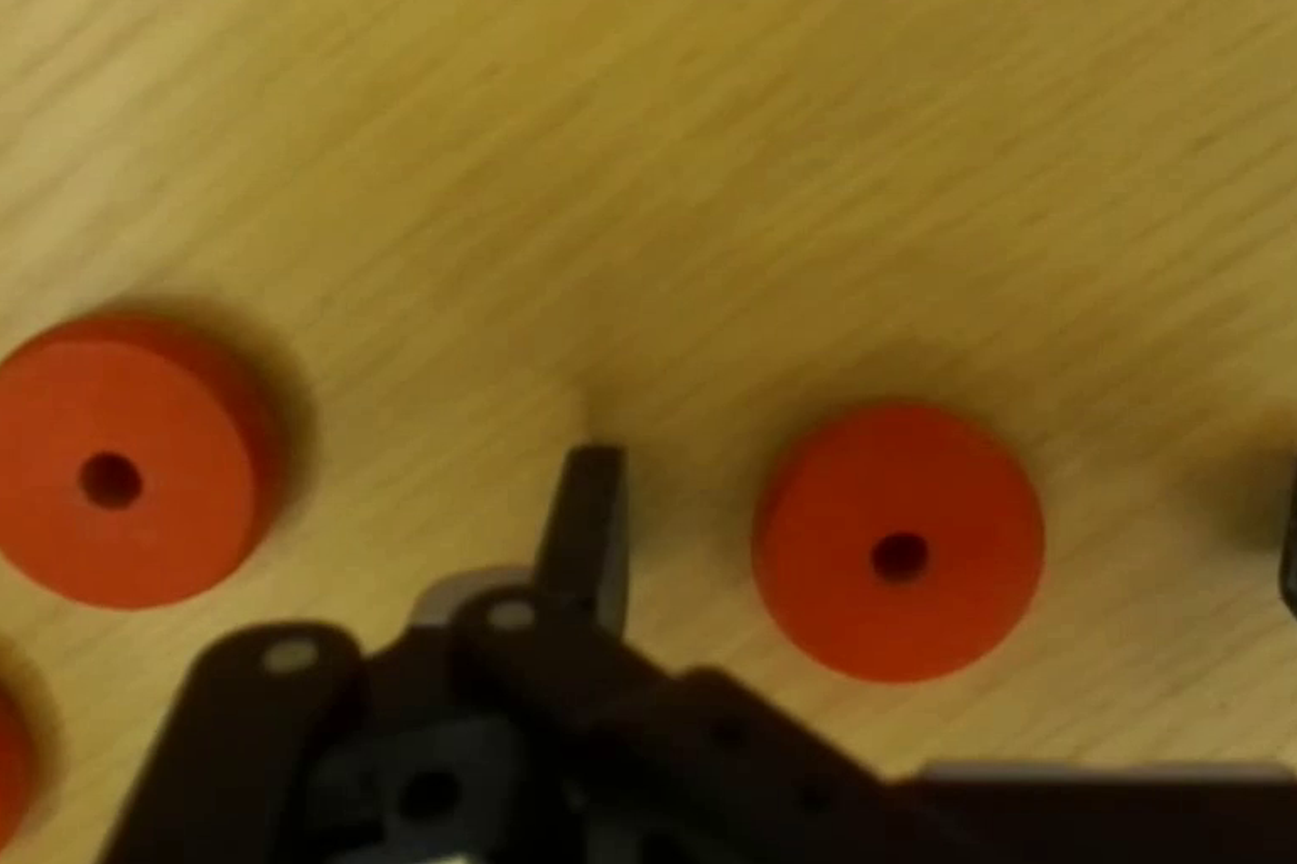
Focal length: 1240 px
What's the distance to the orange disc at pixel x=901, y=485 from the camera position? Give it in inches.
6

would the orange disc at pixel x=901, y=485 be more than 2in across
no

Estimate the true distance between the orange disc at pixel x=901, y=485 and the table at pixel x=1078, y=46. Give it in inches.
2

